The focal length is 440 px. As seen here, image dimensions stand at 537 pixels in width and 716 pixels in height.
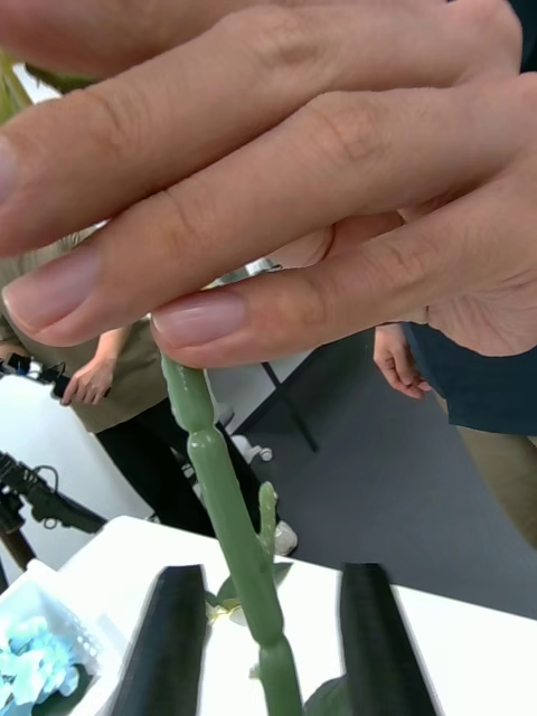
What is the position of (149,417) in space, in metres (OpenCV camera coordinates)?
(-0.368, 0.189, 1.425)

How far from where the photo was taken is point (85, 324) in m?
0.08

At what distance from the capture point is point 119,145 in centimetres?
7.1

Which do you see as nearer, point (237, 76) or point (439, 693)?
point (237, 76)

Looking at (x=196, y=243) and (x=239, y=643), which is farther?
(x=239, y=643)

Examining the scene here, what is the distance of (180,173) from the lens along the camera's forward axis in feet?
0.26

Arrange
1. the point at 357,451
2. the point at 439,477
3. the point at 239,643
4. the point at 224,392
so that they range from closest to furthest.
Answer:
1. the point at 239,643
2. the point at 439,477
3. the point at 357,451
4. the point at 224,392

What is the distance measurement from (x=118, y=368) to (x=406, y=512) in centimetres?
107.2

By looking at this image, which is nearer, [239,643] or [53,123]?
[53,123]

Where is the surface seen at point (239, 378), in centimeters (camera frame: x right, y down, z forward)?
(-14.7, 12.3, 283.6)

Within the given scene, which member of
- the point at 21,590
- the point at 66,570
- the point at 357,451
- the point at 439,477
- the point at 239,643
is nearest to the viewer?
the point at 239,643

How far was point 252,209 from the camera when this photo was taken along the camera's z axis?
2.97 inches

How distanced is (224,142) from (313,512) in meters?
1.82

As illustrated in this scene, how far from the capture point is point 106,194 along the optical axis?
7.4cm

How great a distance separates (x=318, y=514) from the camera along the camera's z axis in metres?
1.74

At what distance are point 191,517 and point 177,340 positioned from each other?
1664mm

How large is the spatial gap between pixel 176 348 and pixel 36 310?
0.03 metres

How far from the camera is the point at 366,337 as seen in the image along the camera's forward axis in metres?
3.10

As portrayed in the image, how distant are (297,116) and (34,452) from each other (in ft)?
7.33

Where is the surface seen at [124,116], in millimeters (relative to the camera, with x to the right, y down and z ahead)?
(-22, -39, 70)

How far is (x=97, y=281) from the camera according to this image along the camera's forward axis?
76mm

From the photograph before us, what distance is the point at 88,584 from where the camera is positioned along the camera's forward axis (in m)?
0.77

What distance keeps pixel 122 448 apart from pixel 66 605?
943 millimetres
